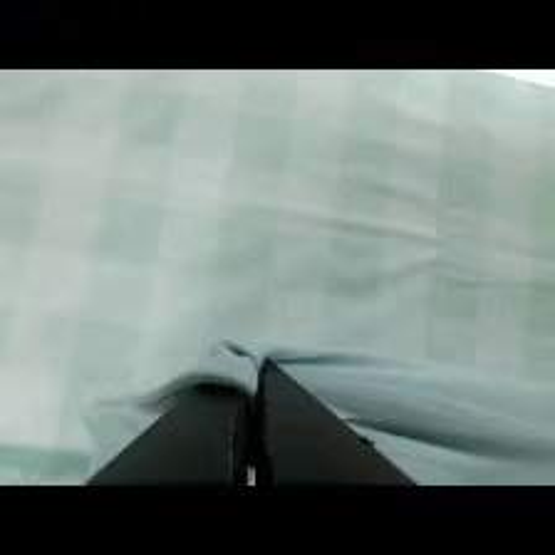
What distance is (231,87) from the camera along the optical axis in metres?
0.425

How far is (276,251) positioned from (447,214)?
0.133 meters

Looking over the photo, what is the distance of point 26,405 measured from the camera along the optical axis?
37.3cm

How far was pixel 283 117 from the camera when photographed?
0.429 meters

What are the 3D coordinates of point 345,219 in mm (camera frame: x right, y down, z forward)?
(62, -49, 427)

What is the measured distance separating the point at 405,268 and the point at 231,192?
0.446 feet

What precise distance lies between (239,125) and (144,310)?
148mm

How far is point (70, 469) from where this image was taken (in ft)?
1.224

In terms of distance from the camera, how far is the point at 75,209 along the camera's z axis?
39.5 centimetres

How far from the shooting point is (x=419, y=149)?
0.444 m

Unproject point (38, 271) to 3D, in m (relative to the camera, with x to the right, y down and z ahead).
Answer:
(-0.143, -0.010, 0.385)

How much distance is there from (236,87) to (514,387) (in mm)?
294

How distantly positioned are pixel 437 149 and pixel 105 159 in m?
0.242

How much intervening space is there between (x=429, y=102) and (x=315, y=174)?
0.108 metres

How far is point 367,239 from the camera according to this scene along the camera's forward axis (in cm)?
42.7

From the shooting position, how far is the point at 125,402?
15.13 inches

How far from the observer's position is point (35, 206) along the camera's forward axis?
39.1 centimetres

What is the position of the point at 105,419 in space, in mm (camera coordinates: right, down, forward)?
(-99, 85, 383)
